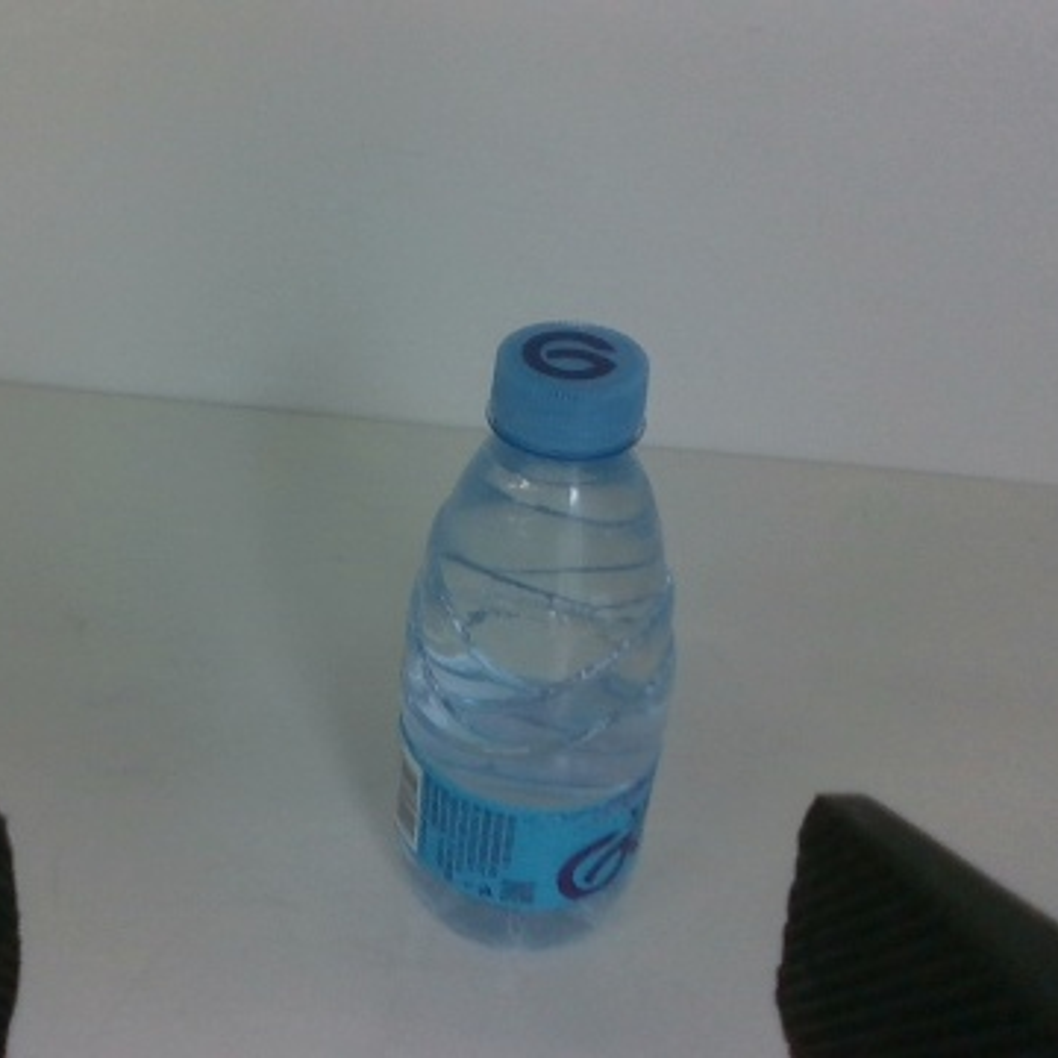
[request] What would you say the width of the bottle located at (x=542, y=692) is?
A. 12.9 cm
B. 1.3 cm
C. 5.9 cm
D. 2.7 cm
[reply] C.
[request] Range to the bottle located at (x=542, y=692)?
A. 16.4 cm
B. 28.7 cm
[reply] B.
